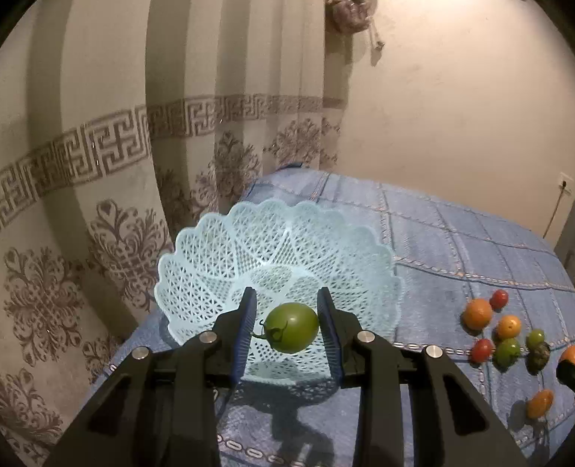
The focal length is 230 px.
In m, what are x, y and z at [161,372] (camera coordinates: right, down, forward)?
(-0.043, 0.048, 0.059)

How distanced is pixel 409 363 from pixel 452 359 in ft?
0.590

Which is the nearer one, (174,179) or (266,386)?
(266,386)

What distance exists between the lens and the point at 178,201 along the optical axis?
0.956ft

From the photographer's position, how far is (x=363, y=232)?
24.2cm

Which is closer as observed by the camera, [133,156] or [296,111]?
[133,156]

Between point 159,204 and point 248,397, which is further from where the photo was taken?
point 159,204

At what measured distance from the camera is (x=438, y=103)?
2.592ft

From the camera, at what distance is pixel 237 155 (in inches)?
16.12

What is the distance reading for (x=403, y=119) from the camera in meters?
0.906

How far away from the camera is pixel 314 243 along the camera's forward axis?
0.898 ft

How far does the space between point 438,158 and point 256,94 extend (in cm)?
99.5

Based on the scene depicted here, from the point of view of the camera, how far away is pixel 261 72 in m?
0.354

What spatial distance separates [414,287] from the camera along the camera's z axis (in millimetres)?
245

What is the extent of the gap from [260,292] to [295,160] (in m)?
0.501

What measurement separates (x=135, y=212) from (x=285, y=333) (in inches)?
6.76

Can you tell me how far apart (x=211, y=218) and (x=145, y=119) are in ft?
0.433

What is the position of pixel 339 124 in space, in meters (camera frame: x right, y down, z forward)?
(0.255, -0.528, 1.008)

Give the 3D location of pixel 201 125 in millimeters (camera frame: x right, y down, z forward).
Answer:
(-101, -129, 237)

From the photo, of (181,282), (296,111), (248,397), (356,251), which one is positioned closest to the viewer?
(248,397)

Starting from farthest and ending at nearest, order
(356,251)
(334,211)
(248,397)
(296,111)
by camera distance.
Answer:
(296,111), (334,211), (356,251), (248,397)

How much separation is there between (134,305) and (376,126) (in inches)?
45.20

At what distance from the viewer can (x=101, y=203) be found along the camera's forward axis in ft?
0.487
